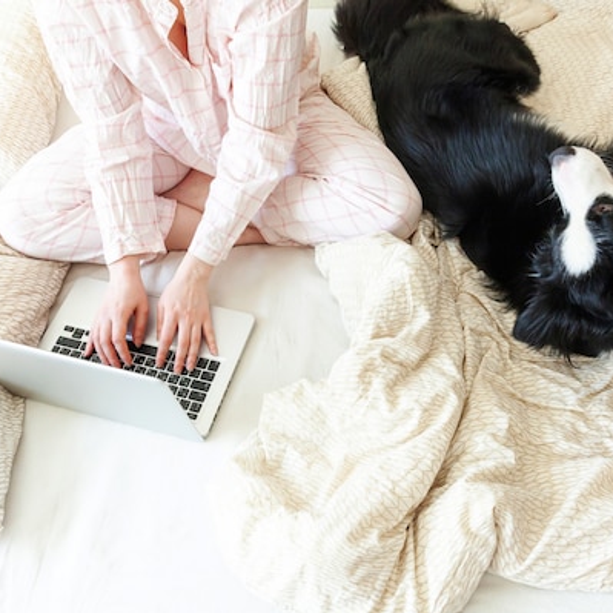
Query: Guess how far the pink striped pajama pant is from the lens.
Result: About 151 centimetres
Query: Along whichever side is longest, how long is the laptop keyboard?
Result: About 25 centimetres
